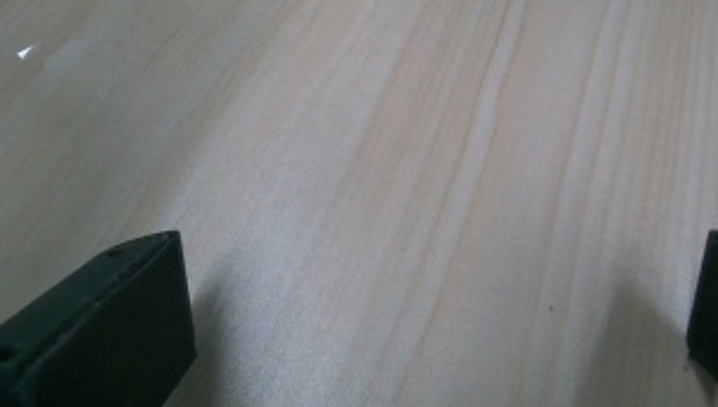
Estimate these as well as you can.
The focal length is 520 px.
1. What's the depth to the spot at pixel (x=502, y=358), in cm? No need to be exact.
10 centimeters
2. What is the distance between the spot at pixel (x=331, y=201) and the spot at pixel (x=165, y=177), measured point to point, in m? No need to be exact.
0.04 meters
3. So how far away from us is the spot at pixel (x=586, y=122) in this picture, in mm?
121 millimeters
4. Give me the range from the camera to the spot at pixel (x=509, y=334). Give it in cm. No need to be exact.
10 centimeters
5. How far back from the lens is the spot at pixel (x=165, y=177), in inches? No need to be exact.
5 inches
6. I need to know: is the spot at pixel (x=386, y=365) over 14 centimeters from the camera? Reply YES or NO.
NO
